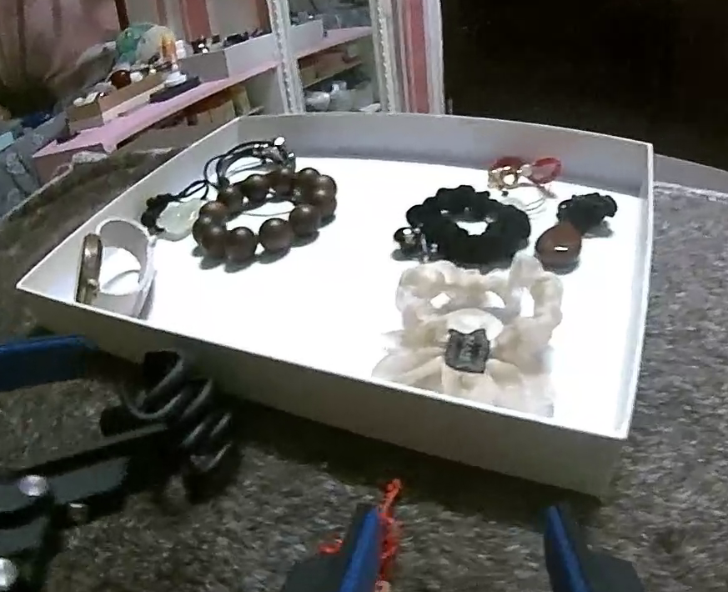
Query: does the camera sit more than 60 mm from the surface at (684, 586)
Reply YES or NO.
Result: YES
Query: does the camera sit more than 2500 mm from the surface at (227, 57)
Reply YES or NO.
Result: NO
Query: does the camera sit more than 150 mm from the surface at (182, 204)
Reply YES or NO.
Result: YES
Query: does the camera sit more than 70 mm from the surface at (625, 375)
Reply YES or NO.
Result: YES
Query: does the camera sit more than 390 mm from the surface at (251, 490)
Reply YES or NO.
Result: NO
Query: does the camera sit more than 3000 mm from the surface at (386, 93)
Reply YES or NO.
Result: NO
